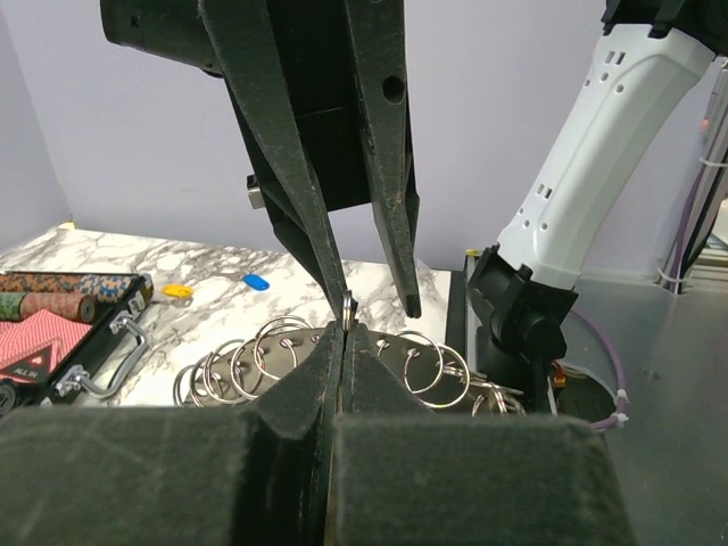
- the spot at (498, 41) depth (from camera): 56.6 cm
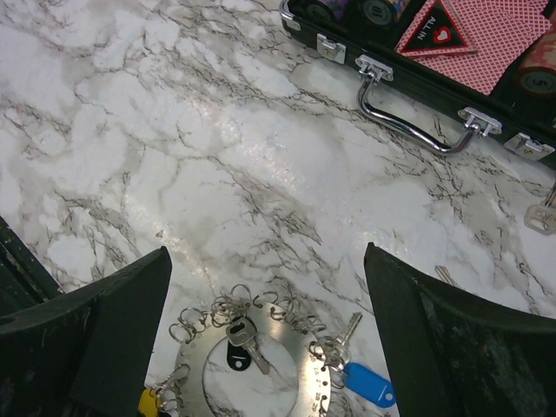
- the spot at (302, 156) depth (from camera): 31.8 cm
